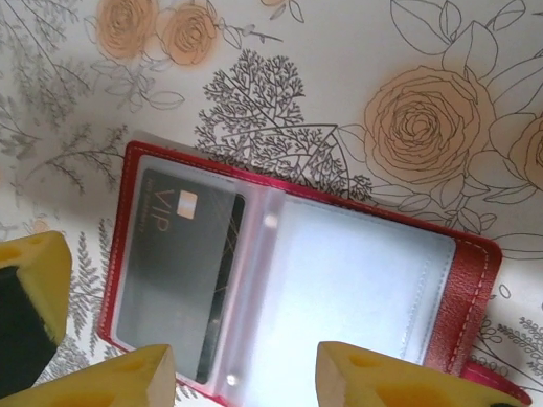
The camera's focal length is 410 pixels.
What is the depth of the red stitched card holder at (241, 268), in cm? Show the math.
Physical size ≈ 15.9 cm
Opposite edges: (110, 262), (464, 364)
Apparent size = √((464 - 110)² + (364 - 262)²) = 368 px
Depth = focal length × physical size / apparent size = 410 × 15.9 / 368 = 17.7 cm
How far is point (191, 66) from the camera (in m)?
0.181
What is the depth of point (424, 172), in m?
0.138
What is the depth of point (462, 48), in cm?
12.9
